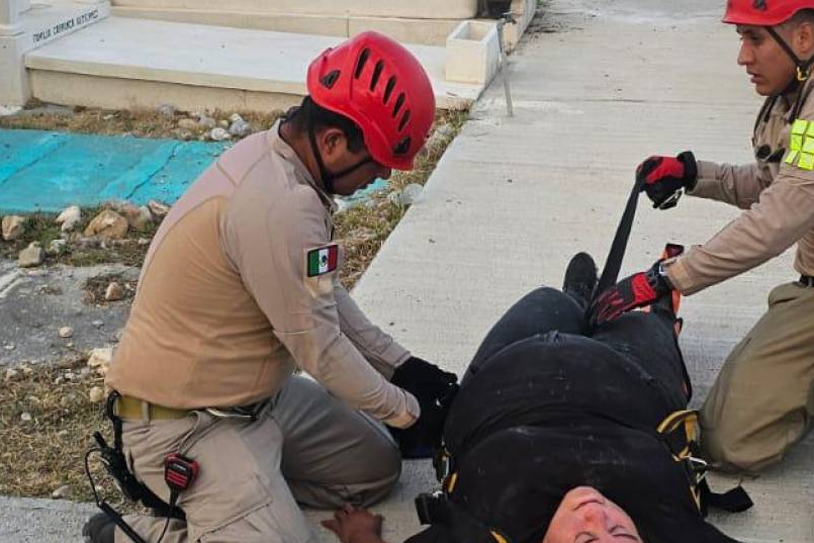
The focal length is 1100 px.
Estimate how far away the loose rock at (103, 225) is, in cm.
588.3
